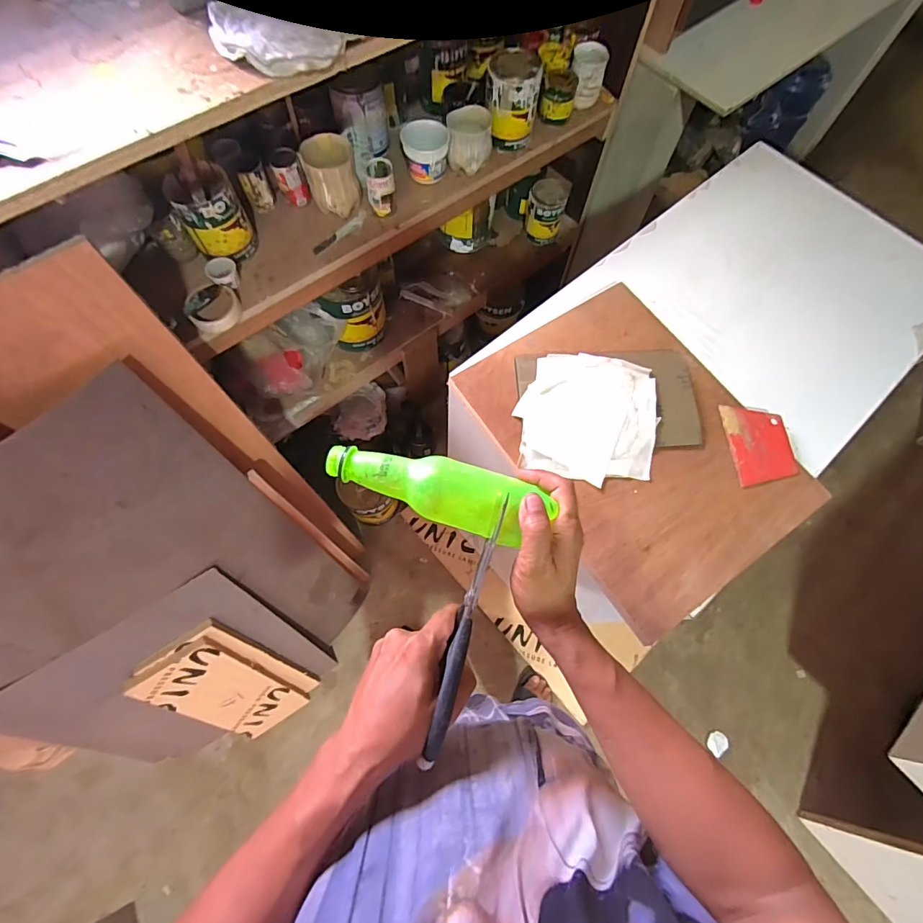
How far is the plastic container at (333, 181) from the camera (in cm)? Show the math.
Edge pixels: (321, 133), (342, 219)
Real size parallel to the image plane ≈ 16.6 cm
Size in pixels = √((342 − 321)² + (219 − 133)²) = 89 px
Focal length ≈ 450 px
Depth = focal length × real size ÷ size in pixels = 450 × 16.6 ÷ 89 = 83.9 cm
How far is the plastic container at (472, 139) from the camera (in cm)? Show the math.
Edge pixels: (468, 105), (469, 175)
Real size parallel to the image plane ≈ 14.0 cm
Size in pixels = √((469 − 468)² + (175 − 105)²) = 70 px
Depth = focal length × real size ÷ size in pixels = 450 × 14.0 ÷ 70 = 90.0 cm
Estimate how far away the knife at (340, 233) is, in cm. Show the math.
Edge pixels: (313, 253), (366, 216)
Real size parallel to the image plane ≈ 12.6 cm
Size in pixels = √((366 − 313)² + (253 − 216)²) = 65 px
Depth = focal length × real size ÷ size in pixels = 450 × 12.6 ÷ 65 = 87.2 cm
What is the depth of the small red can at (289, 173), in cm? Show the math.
Edge pixels: (278, 147), (300, 207)
Real size parallel to the image plane ≈ 12.1 cm
Size in pixels = √((300 − 278)² + (207 − 147)²) = 64 px
Depth = focal length × real size ÷ size in pixels = 450 × 12.1 ÷ 64 = 85.1 cm
